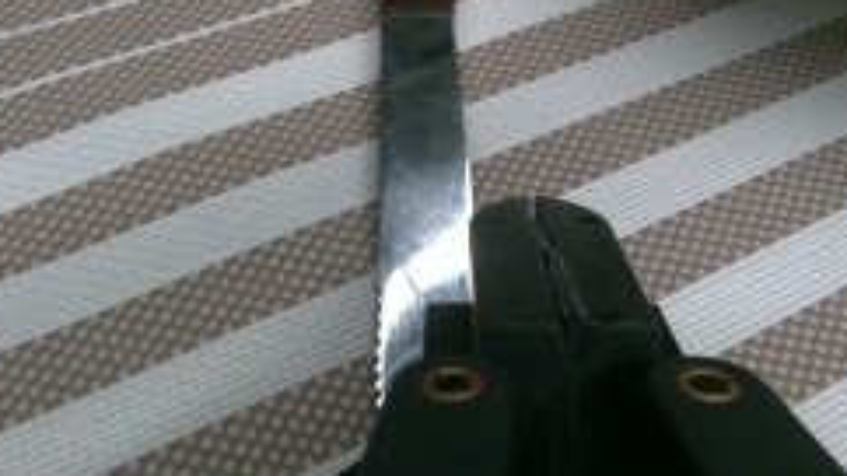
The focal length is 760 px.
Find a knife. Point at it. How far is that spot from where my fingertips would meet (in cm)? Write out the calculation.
Where the fingertips would meet: at (530, 264), depth ≈ 11.4 cm
Knife: at (421, 134), depth ≈ 11.8 cm
Forward = object depth - fingertip depth = 11.8 - 11.4 = 0.4 cm
Right of the fingertips ≈ -1.6 cm
Down from the fingertips ≈ -2.0 cm
Straight-line distance = sqrt(forward^2 + right^2 + down^2) = sqrt(0.4^2 + (-1.6)^2 + (-2.0)^2) = 2.6 cm
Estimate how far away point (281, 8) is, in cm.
14.0
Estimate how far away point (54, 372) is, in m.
0.106
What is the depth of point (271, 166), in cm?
12.4
